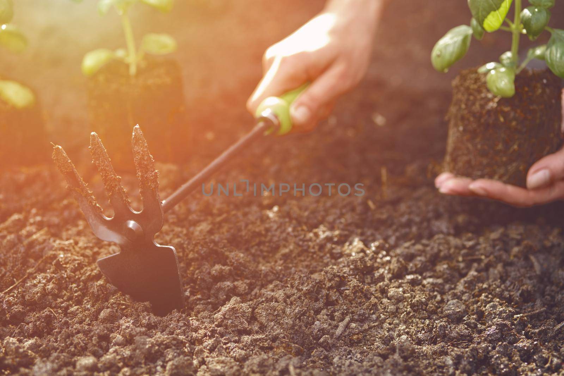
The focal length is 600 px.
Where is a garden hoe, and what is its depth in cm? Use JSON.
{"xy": [141, 228], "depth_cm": 42.9}
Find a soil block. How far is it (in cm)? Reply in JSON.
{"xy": [502, 126], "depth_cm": 50.1}
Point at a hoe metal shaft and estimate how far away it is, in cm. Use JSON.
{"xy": [215, 164], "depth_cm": 47.2}
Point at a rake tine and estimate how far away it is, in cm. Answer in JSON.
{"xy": [147, 181], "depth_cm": 42.7}
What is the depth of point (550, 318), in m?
0.447
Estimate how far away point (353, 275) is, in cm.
47.0
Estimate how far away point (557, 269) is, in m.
0.485
